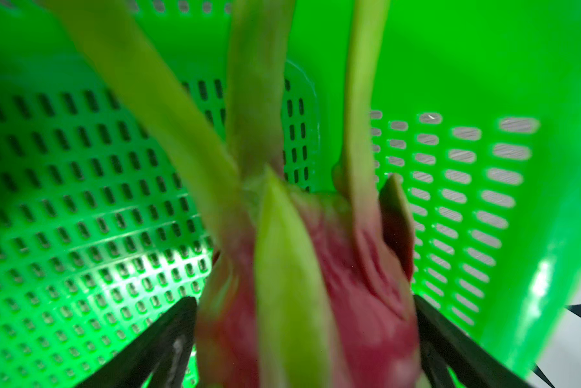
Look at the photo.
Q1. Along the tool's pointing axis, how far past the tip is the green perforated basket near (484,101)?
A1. 0.6 cm

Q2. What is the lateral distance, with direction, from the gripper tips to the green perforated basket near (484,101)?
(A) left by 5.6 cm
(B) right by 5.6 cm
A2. (B)

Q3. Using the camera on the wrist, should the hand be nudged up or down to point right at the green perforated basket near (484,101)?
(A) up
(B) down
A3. (A)

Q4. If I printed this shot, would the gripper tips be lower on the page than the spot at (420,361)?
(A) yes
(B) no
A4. (B)

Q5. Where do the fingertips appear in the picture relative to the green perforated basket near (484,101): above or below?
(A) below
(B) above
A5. (A)

